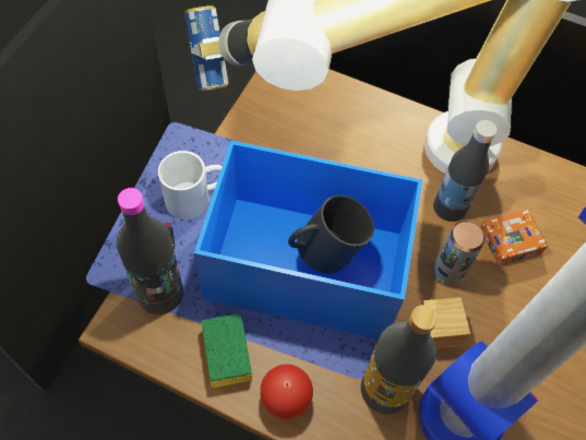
1. Kindly provide the distance between the sponge at x=226, y=351 and the box at x=513, y=237. In millimeters, please. Roughly is fine. Number only.
514
2. Relative to the can at x=201, y=30, how far back does the spot at x=2, y=244 sit in millimeters? Roughly is fine. Number only.
193
3. Roughly how far is the can at x=201, y=30 from the spot at x=468, y=71 in the actual scene in millimeters? Roughly is fine. Number only.
446
4. How far does the box at x=513, y=237 lie from the point of view of this shot in millimeters? Roughly is fine. Number only.
1189
5. Where along the depth axis is the spot at x=99, y=295, counting from the camera in millimeters? Roughly is fine. Number only.
1888
6. Could you estimate how far the spot at x=378, y=278 is from the camera in millimeters? Roughly is fine. Number only.
1170
7. Of the sponge at x=226, y=351 and the spot at x=367, y=155, which has the smaller depth?
sponge at x=226, y=351
